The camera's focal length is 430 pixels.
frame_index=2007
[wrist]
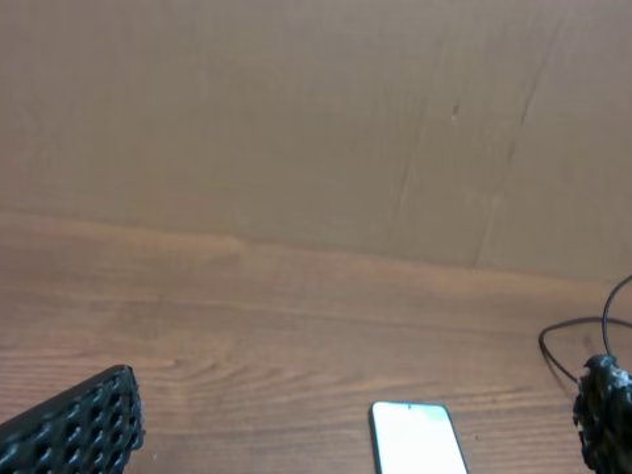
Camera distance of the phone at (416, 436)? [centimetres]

36.9

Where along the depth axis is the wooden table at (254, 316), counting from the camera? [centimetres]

49.6

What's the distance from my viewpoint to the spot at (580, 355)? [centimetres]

51.2

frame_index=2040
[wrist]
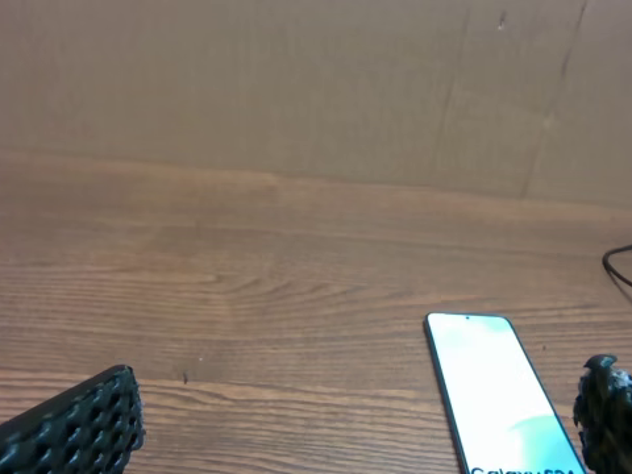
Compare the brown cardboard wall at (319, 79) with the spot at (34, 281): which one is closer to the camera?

spot at (34, 281)

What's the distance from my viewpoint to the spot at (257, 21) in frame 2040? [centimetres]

53.6

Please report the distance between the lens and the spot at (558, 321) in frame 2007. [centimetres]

56.8

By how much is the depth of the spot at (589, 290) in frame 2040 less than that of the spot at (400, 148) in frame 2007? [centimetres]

17.3

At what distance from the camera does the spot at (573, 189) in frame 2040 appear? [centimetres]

61.9

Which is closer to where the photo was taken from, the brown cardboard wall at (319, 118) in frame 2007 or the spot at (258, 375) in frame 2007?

spot at (258, 375) in frame 2007

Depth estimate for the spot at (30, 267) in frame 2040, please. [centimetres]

39.8

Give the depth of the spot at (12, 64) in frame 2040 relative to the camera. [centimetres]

57.5

